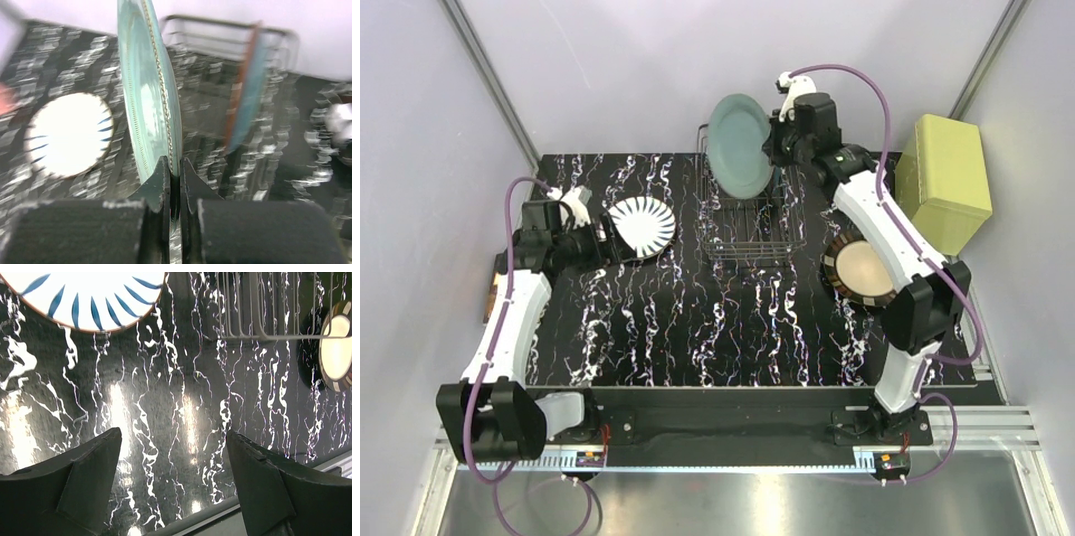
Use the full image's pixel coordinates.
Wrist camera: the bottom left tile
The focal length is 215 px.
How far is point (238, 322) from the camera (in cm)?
39.2
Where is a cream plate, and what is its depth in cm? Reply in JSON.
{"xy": [338, 346], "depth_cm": 54.9}
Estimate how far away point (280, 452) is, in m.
0.498
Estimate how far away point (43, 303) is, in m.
0.238
